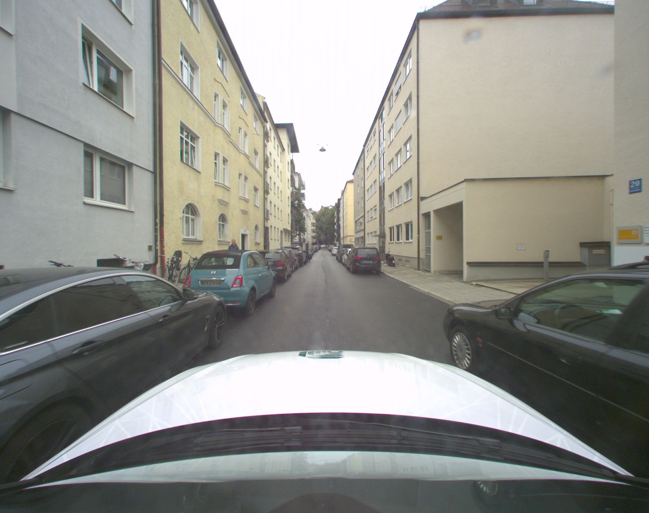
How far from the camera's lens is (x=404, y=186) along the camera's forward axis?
19.2 metres

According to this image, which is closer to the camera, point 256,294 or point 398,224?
point 256,294

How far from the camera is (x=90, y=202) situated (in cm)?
671

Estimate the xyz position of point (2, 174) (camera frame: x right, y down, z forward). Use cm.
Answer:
(-592, -149, 478)

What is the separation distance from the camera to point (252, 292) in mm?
6317

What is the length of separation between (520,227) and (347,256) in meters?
12.1

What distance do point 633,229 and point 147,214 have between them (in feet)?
39.8

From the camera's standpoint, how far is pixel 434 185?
52.1 ft

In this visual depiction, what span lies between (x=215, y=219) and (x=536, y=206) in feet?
48.2

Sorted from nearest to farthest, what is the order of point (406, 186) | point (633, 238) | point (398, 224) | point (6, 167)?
point (6, 167), point (633, 238), point (406, 186), point (398, 224)

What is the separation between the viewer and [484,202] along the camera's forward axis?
1099 centimetres

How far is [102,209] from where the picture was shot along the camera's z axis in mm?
6861

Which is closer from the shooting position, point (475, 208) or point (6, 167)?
point (6, 167)

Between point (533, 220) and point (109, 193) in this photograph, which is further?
point (533, 220)

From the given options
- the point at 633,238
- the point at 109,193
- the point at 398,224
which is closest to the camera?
the point at 633,238

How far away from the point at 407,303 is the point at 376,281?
523 centimetres

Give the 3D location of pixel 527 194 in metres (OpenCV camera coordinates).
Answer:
(8.01, -2.40, 10.89)

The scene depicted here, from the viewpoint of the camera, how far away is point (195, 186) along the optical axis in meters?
12.2

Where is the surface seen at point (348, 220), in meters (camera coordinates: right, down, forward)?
(5.75, -8.58, 64.58)

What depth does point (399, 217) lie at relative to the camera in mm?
20576

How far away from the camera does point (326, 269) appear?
19.0 metres

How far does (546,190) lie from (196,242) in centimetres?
1472

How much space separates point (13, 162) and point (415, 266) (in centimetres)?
1700
